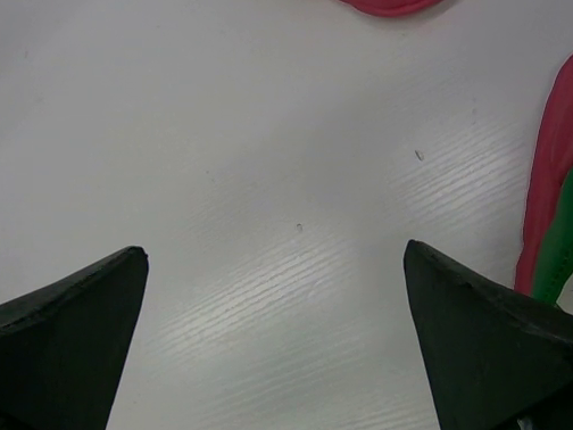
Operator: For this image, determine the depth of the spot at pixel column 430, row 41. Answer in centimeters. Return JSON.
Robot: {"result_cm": 28.5}
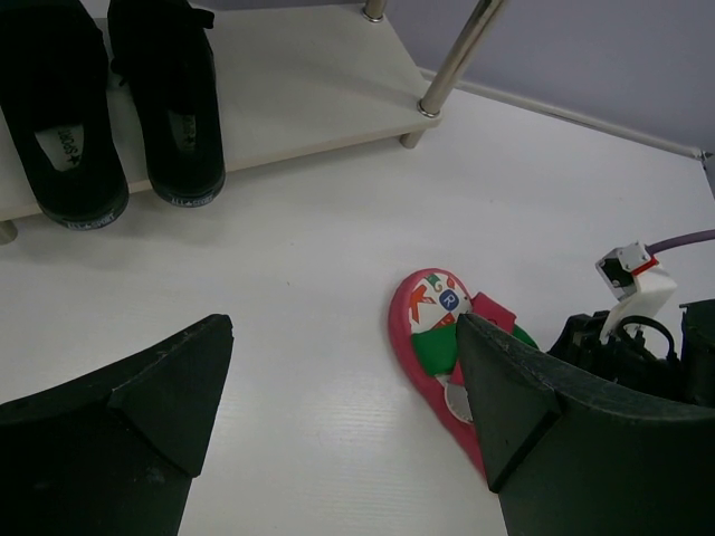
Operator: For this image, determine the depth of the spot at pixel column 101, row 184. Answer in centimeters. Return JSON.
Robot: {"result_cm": 33.1}
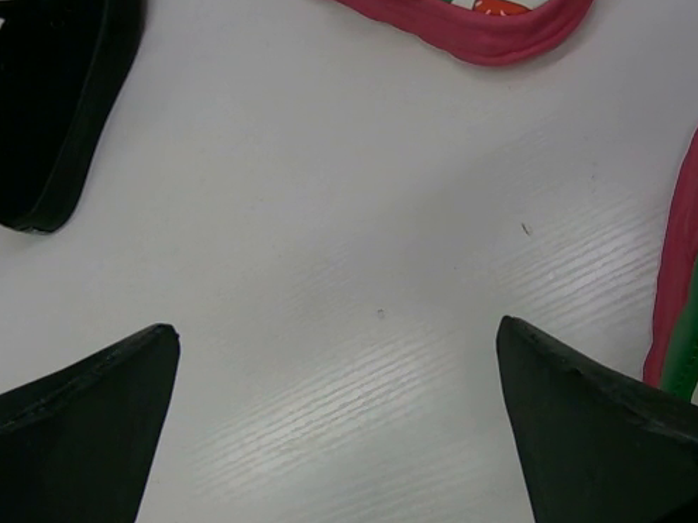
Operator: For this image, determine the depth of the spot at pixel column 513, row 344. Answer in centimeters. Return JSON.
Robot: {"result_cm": 13.4}
